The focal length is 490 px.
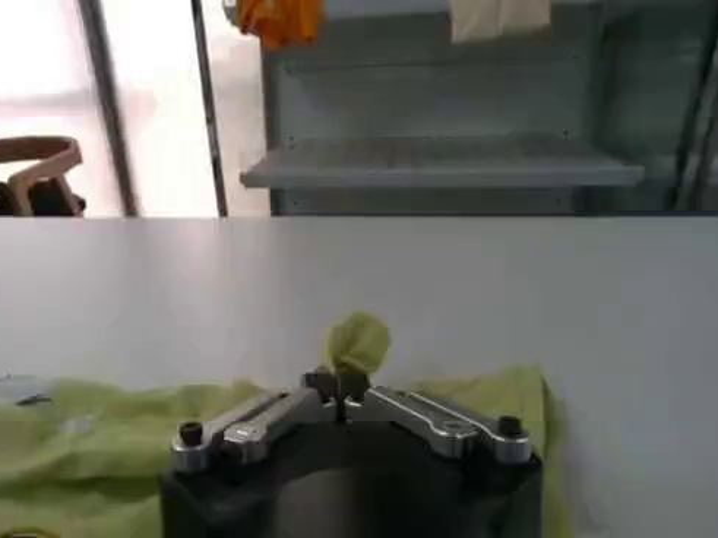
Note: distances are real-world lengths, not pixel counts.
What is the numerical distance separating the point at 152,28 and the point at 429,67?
0.98m

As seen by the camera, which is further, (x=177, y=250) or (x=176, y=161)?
(x=176, y=161)

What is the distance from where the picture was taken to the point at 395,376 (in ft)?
1.02

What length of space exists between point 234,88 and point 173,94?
24.4 cm

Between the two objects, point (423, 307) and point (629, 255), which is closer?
point (423, 307)

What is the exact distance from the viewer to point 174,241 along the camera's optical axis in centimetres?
55.3

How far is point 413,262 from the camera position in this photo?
480mm

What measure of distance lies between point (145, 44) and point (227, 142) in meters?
0.43

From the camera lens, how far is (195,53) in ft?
5.35

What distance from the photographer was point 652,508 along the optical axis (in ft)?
0.72

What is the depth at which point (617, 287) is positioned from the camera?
42.1cm

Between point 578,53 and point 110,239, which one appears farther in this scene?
point 578,53

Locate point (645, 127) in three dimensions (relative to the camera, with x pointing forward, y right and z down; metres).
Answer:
(1.090, 0.615, -0.303)

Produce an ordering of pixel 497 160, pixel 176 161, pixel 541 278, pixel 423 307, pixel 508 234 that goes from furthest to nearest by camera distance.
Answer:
pixel 176 161, pixel 497 160, pixel 508 234, pixel 541 278, pixel 423 307

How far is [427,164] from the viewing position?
45.79 inches

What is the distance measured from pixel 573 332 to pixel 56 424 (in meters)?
0.34

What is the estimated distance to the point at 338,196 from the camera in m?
1.50

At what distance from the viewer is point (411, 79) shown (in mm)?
1381

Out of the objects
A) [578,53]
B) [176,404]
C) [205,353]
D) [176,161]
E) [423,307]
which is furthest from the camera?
[176,161]

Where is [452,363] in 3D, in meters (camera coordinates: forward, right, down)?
(0.323, 0.061, 0.062)

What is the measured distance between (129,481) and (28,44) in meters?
2.09

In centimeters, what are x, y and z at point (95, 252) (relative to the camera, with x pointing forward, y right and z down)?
(52.8, -30.0, -1.9)

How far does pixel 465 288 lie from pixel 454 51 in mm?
1114
